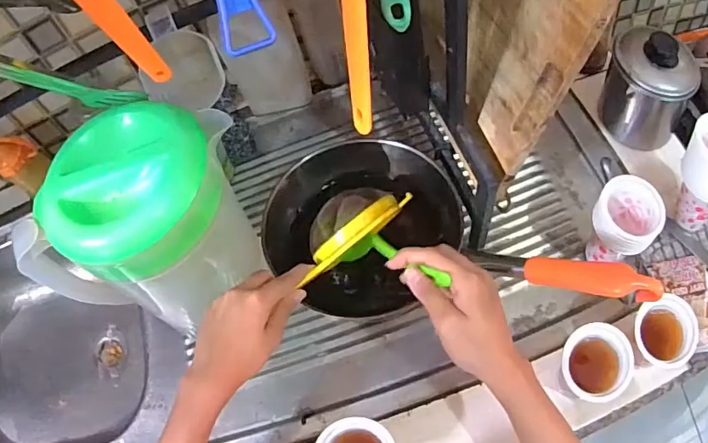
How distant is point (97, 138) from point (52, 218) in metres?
0.076

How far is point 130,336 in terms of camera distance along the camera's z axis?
28.84 inches

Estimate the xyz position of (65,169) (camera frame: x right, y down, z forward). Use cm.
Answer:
(-23.6, -4.4, 38.3)

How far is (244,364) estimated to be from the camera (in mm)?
407

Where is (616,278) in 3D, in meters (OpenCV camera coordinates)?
(0.206, 0.042, 0.368)

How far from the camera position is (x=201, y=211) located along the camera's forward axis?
393 mm

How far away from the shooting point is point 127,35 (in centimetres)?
27.6

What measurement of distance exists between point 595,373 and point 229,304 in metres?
0.389

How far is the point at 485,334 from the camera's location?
383mm

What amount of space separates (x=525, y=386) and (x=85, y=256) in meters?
0.362

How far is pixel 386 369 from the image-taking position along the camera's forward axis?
0.544 m

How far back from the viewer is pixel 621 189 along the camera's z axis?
502 millimetres

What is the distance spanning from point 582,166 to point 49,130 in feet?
2.416

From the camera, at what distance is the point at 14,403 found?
2.251ft

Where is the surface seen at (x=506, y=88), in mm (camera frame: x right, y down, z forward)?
(138, -117, 443)

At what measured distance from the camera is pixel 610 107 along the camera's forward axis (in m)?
0.607

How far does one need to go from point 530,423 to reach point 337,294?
9.66 inches
